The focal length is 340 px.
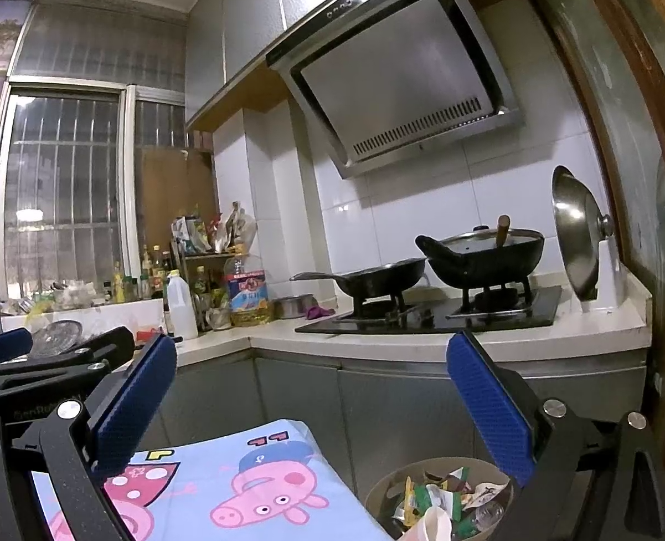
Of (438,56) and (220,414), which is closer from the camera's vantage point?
(438,56)

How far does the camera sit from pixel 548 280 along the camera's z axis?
3.127ft

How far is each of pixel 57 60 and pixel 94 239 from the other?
110.3cm

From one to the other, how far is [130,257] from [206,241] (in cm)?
39.4

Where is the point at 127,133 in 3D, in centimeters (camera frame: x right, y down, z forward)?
(-105.1, -68.6, 141.4)

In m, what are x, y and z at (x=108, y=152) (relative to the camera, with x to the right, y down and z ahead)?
(-1.212, -0.624, 1.479)

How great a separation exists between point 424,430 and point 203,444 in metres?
0.49

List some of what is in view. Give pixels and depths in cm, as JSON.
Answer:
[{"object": "trash bin", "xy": [440, 508], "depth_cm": 38.5}]

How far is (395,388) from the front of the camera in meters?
0.77

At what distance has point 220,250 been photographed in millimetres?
1520

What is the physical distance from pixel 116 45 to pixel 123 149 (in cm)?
78.4

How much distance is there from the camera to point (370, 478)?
84.8 centimetres

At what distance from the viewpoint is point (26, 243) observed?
1.11m

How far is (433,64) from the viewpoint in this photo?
883 mm

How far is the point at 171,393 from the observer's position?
35.95 inches

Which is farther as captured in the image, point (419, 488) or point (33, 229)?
point (33, 229)

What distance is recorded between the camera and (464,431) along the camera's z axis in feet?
2.14
